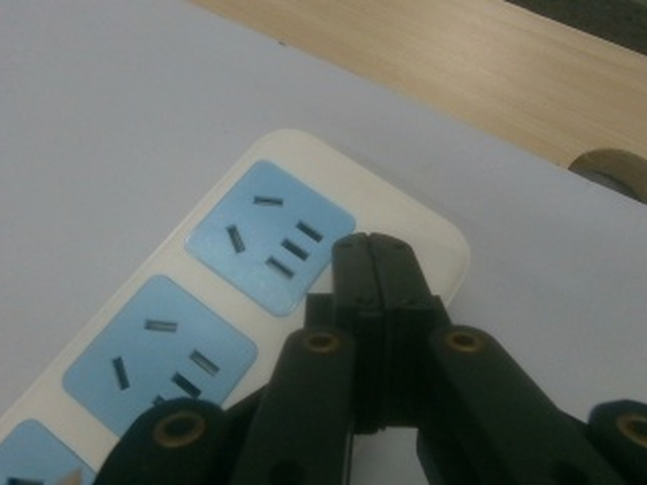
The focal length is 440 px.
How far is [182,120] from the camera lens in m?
0.167

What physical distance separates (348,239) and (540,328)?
0.240 ft

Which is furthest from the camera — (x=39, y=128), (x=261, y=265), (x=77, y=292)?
(x=39, y=128)

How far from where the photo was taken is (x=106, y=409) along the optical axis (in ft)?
0.331

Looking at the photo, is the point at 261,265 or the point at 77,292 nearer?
the point at 261,265

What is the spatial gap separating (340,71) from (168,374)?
13.2 cm

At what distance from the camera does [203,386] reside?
10.3 centimetres

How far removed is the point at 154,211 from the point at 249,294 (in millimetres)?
62

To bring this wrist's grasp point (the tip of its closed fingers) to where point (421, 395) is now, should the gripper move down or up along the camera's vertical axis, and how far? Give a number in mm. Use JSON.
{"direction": "down", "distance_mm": 20}

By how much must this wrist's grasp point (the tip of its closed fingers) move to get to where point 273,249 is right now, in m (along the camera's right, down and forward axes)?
(-0.023, -0.005, 0.004)

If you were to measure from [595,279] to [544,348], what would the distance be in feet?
0.104

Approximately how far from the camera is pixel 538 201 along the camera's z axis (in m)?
0.158

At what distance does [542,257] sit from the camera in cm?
15.0

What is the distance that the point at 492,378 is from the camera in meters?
0.063

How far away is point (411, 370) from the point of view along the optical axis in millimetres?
80

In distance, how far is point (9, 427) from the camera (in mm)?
99

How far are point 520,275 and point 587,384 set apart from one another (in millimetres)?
39

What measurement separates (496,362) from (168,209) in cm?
12.2

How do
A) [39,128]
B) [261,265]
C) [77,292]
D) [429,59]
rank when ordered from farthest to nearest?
[429,59]
[39,128]
[77,292]
[261,265]

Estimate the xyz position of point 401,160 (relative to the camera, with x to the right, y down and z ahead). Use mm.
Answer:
(29, -30, 163)

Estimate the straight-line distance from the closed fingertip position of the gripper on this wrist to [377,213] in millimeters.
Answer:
18

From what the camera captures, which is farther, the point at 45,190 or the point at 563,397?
the point at 45,190

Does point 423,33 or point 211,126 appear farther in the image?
point 423,33

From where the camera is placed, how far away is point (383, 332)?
7.9 centimetres

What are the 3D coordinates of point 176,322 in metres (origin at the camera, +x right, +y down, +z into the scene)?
(-0.036, 0.020, 0.108)

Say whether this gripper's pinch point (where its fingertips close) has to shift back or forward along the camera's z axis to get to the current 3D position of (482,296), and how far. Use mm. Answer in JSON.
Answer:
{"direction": "forward", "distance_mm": 33}

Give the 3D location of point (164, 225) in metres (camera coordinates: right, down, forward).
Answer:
(-0.054, -0.006, 0.151)
